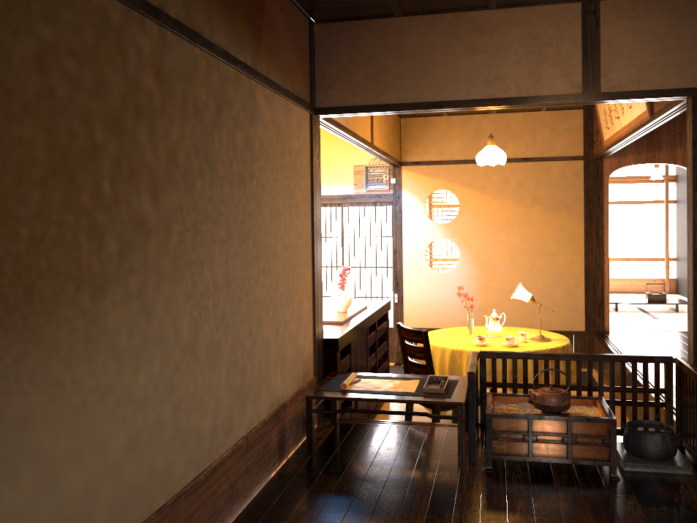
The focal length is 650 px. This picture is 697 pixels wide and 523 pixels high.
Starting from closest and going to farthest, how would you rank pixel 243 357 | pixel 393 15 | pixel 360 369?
pixel 243 357 → pixel 393 15 → pixel 360 369

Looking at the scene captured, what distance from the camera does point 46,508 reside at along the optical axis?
1727 millimetres

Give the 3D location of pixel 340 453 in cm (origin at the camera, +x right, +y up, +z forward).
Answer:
(-4, -108, 370)

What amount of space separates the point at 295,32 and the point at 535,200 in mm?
4646

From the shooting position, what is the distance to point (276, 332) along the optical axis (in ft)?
11.5

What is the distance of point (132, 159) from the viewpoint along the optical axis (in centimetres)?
210

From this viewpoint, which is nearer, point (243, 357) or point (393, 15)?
point (243, 357)

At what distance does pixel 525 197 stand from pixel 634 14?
4.02m

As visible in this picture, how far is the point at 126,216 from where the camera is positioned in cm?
208

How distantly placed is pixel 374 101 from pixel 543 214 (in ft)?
13.6

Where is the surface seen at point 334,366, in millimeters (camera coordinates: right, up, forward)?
(-93, -704, 4377)

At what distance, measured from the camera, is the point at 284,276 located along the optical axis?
11.8 ft

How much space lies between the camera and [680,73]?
3690mm

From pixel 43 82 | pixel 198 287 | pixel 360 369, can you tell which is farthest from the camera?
pixel 360 369

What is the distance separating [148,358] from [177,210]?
553 millimetres

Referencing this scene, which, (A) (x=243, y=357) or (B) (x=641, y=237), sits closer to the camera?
(A) (x=243, y=357)

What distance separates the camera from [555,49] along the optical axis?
3834 mm

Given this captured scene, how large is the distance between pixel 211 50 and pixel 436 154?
5483 mm

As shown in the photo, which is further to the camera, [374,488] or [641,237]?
[641,237]

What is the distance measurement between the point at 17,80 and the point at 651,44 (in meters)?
3.44

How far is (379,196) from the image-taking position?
804 centimetres

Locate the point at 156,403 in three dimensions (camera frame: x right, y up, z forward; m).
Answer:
(-0.66, -0.49, 2.27)

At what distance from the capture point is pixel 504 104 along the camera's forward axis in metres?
3.91
